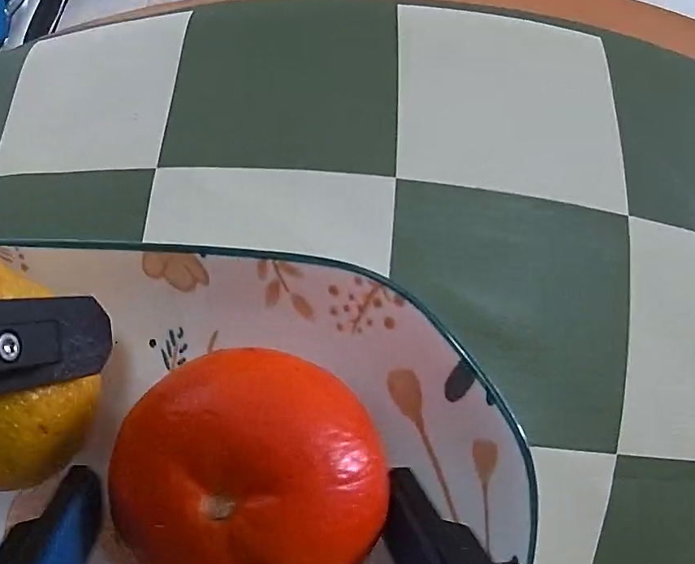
What distance is the spot at (185, 15) from the camera at? In millimetres, please.

172 mm

What depth would a depth sensor at the camera report for the spot at (18, 398)? In millimetres, please.

93 mm

Which is closer: the spot at (142, 486), the spot at (615, 257)?

the spot at (142, 486)

Q: distance between the spot at (18, 398) and the spot at (615, 257)? In millimetres, please.

172 mm

The spot at (478, 281) is how far from the camera? In millimetres, please.

145 mm

What distance separates the spot at (142, 486) from the spot at (185, 15)? In millimetres, please.

173 mm

I'd like to know the distance between the spot at (478, 281) and the spot at (606, 560). In millimetres, please.

97 mm

Where along the depth axis is the spot at (606, 560), counting from the camera? In millimetres, please.

125 mm

